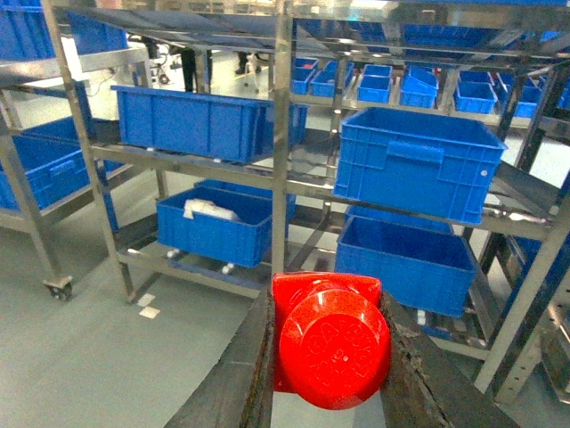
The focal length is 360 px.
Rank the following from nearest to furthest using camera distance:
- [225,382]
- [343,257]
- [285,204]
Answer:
1. [225,382]
2. [285,204]
3. [343,257]

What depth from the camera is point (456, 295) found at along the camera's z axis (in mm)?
1081

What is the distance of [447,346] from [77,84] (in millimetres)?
1320

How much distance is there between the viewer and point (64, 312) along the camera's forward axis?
1424 millimetres

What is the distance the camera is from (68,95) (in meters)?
1.04

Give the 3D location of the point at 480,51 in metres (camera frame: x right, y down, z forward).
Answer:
(0.492, -0.442, 0.906)

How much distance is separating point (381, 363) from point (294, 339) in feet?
0.06

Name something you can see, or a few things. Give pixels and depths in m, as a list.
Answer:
- red block [334, 350]: 0.077 m
- steel shelf [282, 144]: 0.883 m

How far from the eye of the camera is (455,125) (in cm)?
102.6

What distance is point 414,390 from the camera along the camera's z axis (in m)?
0.07

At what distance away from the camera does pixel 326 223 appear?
5.718ft

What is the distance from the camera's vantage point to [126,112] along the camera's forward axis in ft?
3.58

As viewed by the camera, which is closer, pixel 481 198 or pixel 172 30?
pixel 481 198

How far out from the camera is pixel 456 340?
104.3cm

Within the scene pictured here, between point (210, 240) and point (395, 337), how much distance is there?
1.25 metres

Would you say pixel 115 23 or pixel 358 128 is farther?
pixel 115 23

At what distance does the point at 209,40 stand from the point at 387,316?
1.39 m

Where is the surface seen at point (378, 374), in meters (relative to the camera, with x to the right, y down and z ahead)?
(0.019, 0.033, 0.078)
